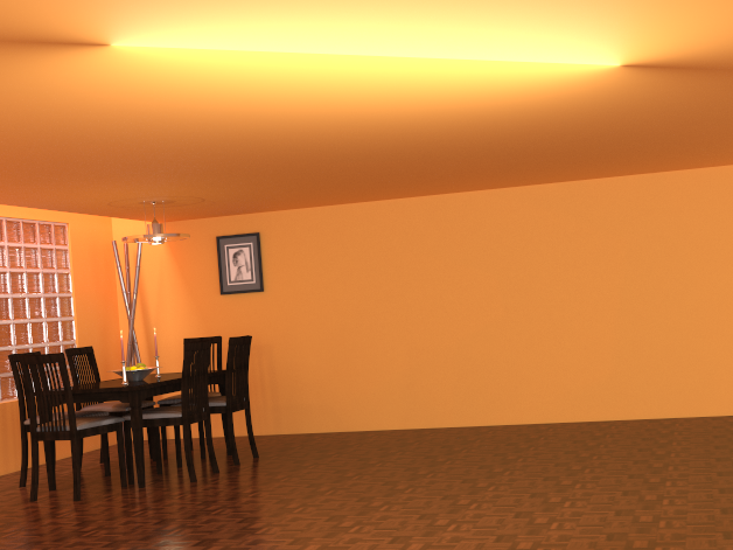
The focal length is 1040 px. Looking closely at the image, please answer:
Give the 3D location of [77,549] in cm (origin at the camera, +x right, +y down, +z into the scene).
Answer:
(-121, 115, 437)

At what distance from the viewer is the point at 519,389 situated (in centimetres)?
741

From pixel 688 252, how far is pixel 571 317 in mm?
922

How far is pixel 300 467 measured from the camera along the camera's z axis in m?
6.17

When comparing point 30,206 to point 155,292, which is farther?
point 155,292

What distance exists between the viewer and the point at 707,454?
543 centimetres

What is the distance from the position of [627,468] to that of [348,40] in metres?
3.03

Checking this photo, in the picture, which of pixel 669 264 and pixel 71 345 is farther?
pixel 71 345

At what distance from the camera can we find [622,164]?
6.52m

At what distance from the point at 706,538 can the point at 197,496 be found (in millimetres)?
2779

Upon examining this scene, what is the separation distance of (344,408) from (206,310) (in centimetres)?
136

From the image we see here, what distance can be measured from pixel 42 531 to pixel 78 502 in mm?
735

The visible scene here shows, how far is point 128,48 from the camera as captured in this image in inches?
120

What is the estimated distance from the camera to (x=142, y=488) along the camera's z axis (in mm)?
5861

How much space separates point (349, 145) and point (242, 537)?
6.34 feet

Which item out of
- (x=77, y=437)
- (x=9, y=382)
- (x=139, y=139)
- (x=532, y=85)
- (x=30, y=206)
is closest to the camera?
(x=532, y=85)

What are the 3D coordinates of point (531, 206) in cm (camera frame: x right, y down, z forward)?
(119, -49, 740)

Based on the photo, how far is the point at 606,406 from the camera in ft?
23.7

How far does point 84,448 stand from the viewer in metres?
7.81

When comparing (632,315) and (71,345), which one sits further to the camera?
(71,345)

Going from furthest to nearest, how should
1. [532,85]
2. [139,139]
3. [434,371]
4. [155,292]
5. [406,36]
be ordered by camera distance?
1. [155,292]
2. [434,371]
3. [139,139]
4. [532,85]
5. [406,36]

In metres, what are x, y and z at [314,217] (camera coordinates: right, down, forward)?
(-0.39, -0.43, 7.91)

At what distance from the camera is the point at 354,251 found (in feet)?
25.6
